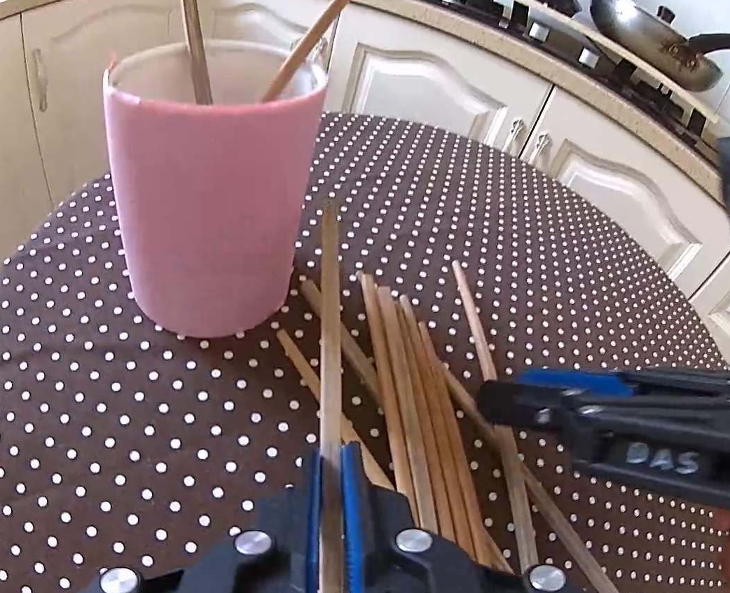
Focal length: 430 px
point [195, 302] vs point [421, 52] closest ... point [195, 302]
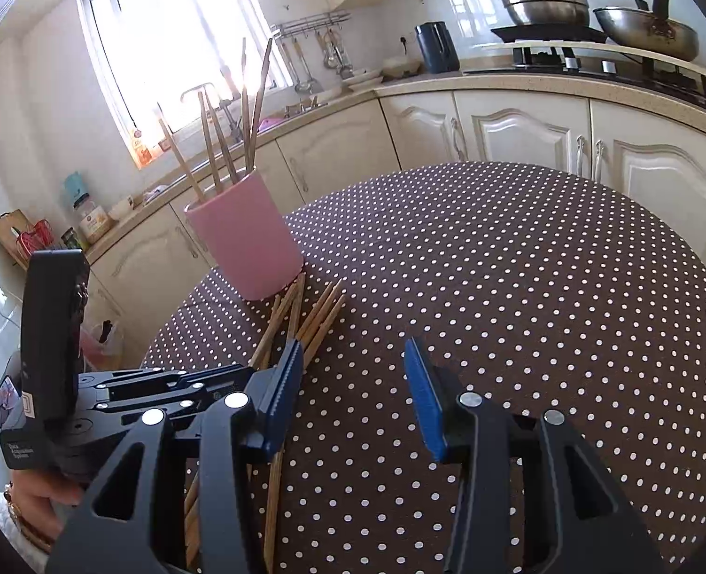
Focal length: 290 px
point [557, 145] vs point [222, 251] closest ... point [222, 251]
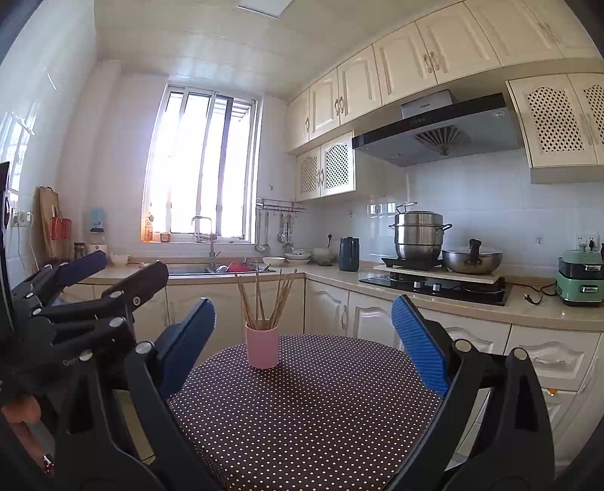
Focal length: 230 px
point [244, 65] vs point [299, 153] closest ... point [244, 65]
